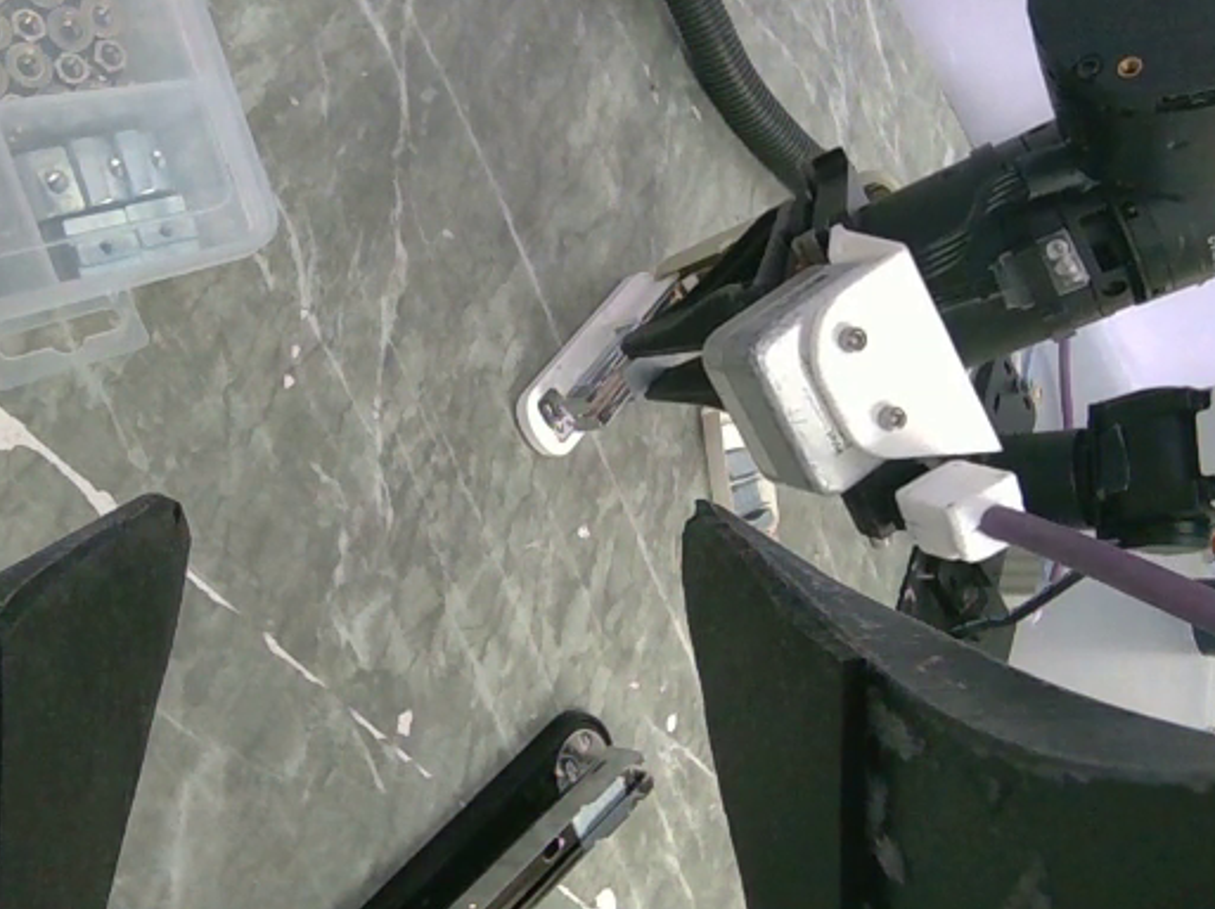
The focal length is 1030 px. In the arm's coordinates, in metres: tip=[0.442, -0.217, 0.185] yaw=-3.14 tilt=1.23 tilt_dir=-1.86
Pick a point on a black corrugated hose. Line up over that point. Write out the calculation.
Black corrugated hose: pixel (763, 124)
Spot straight below the gripper: (52, 573)
Error right in the picture ≈ 0.322 m
Error up in the picture ≈ 0.242 m
Picture right, in the arm's axes = (cos(yaw), sin(yaw)) = (cos(-3.14), sin(-3.14)) = (-1.000, -0.002)
Picture up, in the arm's axes = (-sin(yaw), cos(yaw)) = (0.002, -1.000)
Move = error right · picture right + error up · picture up = 0.322 · (-1.000, -0.002) + 0.242 · (0.002, -1.000) = (-0.322, -0.243) m
Target = tip + move = (0.442, -0.217) + (-0.322, -0.243) = (0.120, -0.460) m
Length of the move = √((-0.322)² + (-0.243)²) = 0.403 m
Already lined up (within 0.02 m)? 0.403 ≥ 0.02, so no
